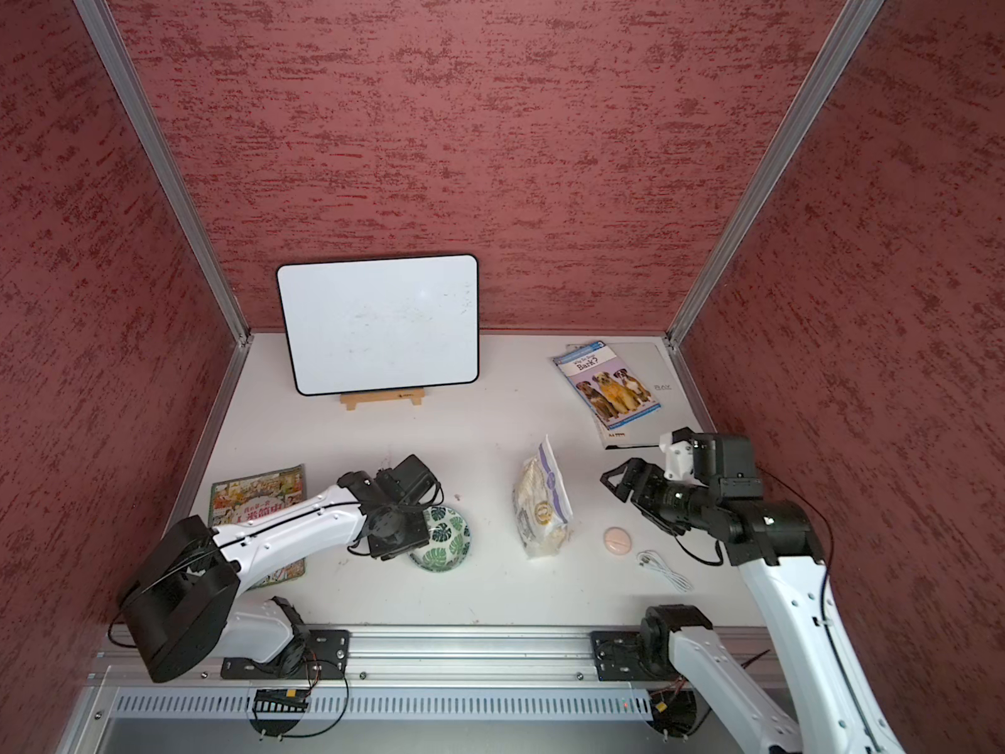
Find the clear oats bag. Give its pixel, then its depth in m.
(544, 512), 0.767 m
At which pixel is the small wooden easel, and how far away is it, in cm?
(416, 396), 106.9 cm
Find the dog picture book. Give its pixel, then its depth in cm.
(618, 399), 106.4 cm
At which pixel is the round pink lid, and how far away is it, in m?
(617, 540), 0.871 m
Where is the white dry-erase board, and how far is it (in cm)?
(361, 325), 97.5 cm
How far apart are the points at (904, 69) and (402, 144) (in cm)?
78.5
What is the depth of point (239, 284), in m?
1.158
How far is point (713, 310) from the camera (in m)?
1.112
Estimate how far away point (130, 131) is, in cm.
83.5
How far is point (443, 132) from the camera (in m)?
0.865
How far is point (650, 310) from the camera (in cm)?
121.5
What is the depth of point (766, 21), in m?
0.739
